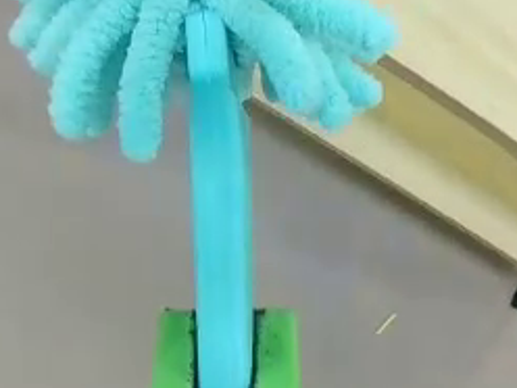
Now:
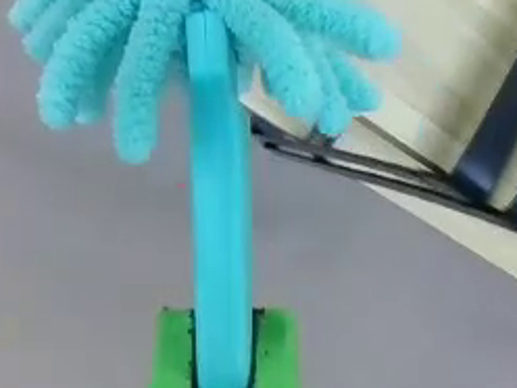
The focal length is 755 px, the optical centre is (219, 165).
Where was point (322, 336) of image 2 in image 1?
[183, 250]
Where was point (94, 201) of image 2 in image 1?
out of view
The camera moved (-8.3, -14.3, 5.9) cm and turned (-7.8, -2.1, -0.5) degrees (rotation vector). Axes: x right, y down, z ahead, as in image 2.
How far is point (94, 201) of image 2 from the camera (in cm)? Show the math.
Same point in image 1: out of view, so can't triangulate
Depth by eye ≈ 52.5 cm
